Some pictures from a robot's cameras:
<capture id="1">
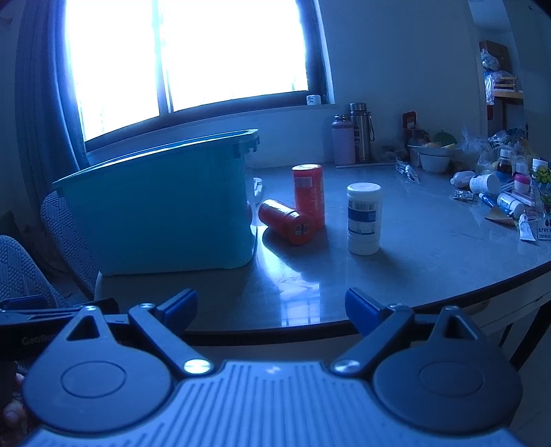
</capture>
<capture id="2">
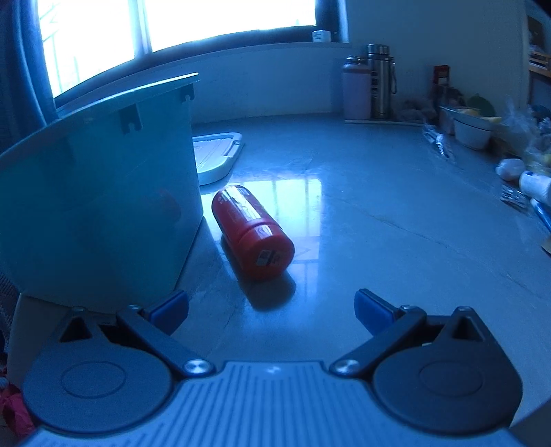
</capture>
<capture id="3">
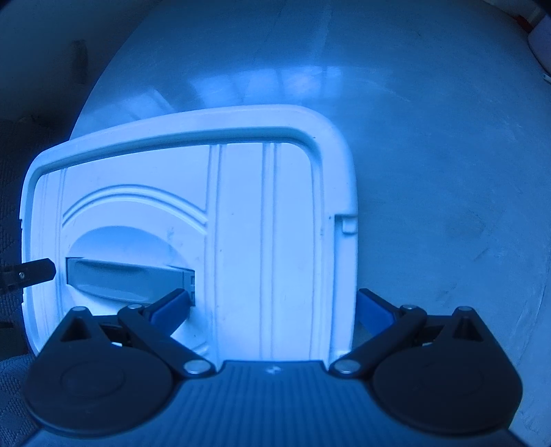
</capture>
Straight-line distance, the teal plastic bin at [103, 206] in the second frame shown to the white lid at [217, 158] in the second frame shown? 33.3 centimetres
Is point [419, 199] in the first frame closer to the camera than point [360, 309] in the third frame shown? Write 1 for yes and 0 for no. 0
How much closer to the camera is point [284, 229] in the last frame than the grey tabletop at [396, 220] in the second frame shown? 15.6 centimetres
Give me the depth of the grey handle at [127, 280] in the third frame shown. 13.4 centimetres
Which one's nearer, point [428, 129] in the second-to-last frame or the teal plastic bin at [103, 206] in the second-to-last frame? the teal plastic bin at [103, 206] in the second-to-last frame
